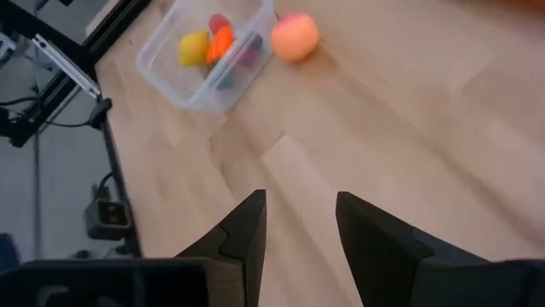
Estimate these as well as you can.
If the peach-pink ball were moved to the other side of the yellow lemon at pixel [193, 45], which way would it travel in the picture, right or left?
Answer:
left
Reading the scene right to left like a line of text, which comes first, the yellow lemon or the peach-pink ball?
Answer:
the peach-pink ball
